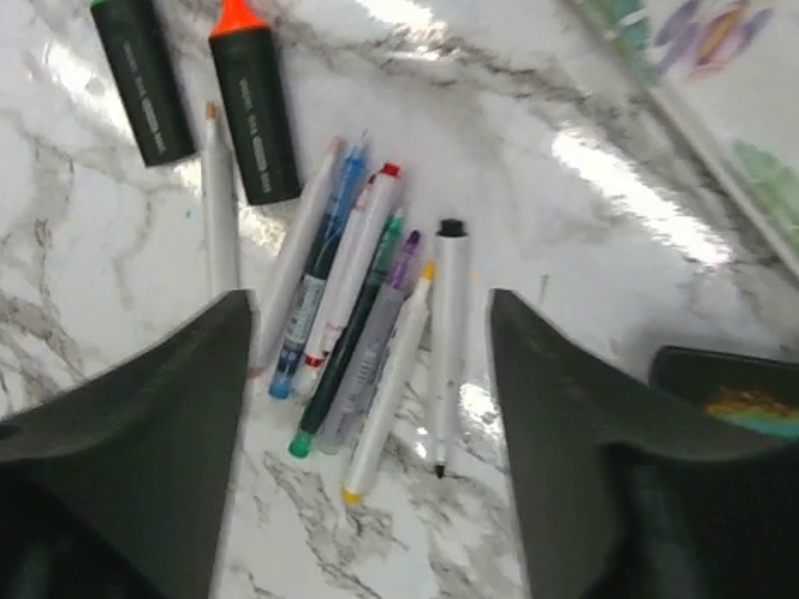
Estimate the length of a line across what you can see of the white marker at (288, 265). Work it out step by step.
Physical size ≈ 10.8 cm
Opposite edges: (252, 375), (330, 143)
Size in the image = √((330 - 252)² + (375 - 143)²) = 245 px
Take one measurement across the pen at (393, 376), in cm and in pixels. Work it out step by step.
Physical size ≈ 11.3 cm
Opposite edges: (350, 504), (433, 262)
Size in the image = √((433 - 350)² + (504 - 262)²) = 256 px
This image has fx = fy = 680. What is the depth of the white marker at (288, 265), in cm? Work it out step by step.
Depth = focal length · physical size / size in the image = 680 · 10.8 / 245 = 30.0 cm
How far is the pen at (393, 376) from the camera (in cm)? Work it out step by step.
Depth = focal length · physical size / size in the image = 680 · 11.3 / 256 = 30.0 cm
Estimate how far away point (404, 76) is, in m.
0.284
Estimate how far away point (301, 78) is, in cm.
29.0
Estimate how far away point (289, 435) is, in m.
0.306
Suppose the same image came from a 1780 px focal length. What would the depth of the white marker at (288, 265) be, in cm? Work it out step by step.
Depth = focal length · physical size / size in the image = 1780 · 10.8 / 245 = 78.5 cm
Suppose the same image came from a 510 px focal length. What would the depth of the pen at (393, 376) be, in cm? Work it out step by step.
Depth = focal length · physical size / size in the image = 510 · 11.3 / 256 = 22.5 cm
